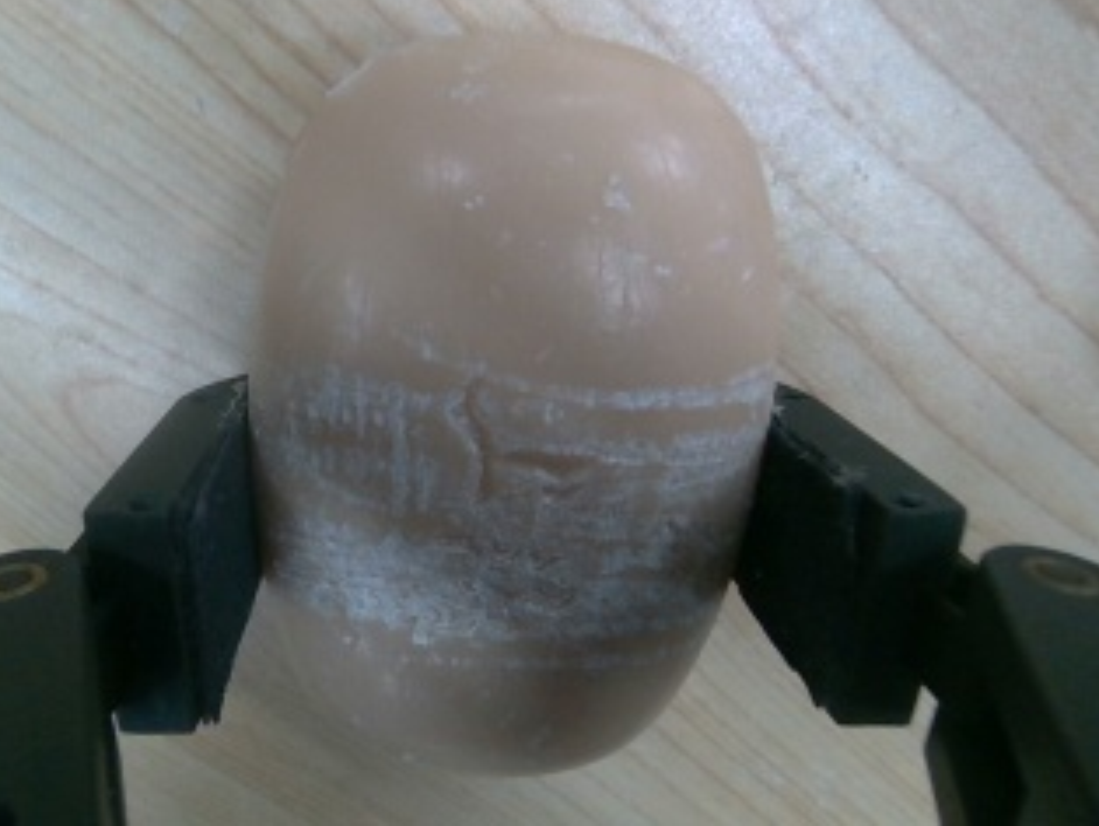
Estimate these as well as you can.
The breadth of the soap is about 52 mm.
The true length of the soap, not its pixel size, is 75 mm.
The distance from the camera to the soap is 66 mm.
